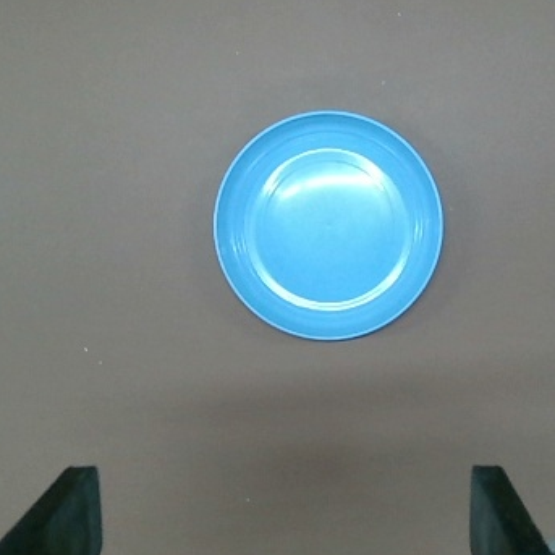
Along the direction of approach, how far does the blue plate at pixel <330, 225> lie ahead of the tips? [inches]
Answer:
16in
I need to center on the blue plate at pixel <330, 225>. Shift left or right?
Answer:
right
